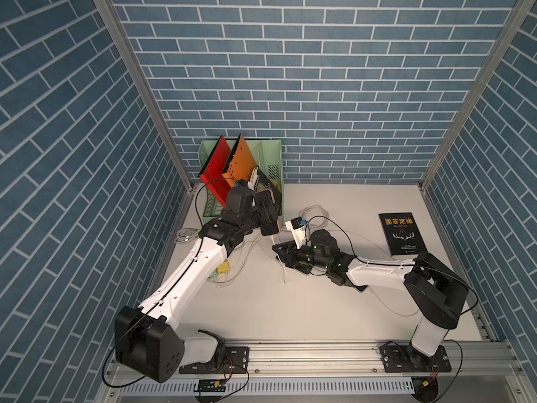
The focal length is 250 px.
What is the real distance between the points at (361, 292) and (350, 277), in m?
0.30
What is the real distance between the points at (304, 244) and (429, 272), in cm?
35.7
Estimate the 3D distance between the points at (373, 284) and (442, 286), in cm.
15.0
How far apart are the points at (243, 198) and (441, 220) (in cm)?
98.1
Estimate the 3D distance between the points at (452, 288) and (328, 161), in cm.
78.3
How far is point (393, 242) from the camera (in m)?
1.02
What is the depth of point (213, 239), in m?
0.53
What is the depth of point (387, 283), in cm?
56.1
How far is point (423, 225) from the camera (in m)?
1.09
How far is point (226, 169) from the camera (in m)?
0.85
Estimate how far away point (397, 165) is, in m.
1.18
